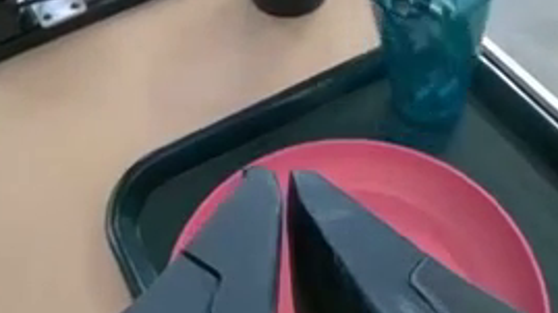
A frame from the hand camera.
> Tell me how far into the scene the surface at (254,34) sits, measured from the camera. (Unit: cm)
69.9
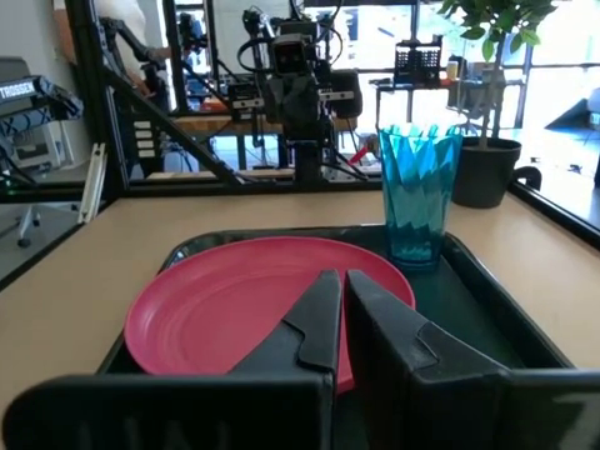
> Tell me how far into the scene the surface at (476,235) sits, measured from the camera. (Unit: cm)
57.6
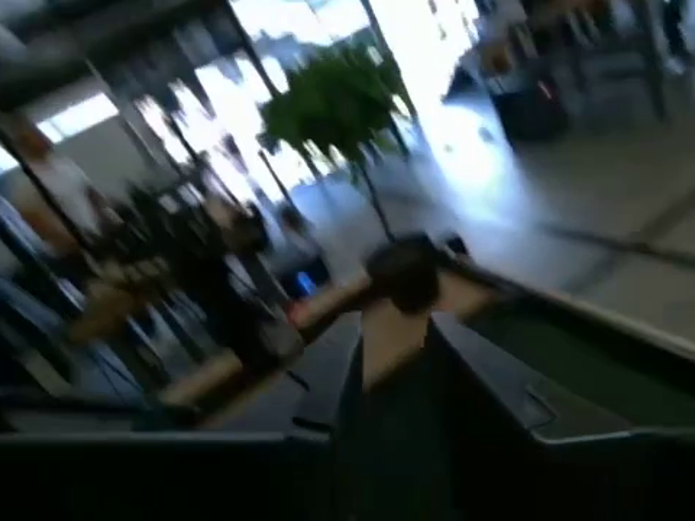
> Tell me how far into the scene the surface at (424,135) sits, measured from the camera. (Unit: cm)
531.1
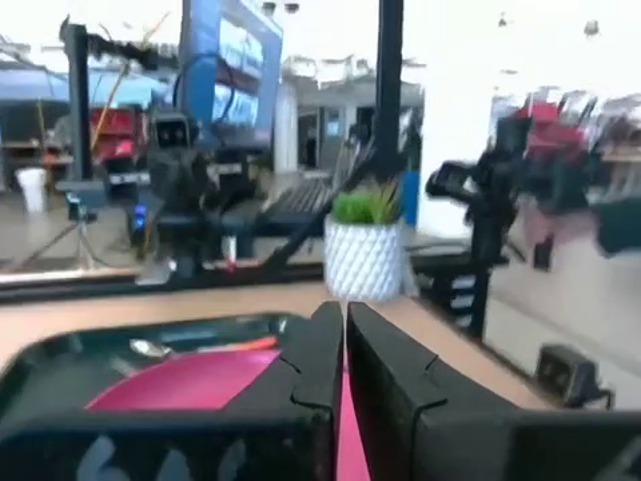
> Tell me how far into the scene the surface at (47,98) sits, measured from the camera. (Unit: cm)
422.7
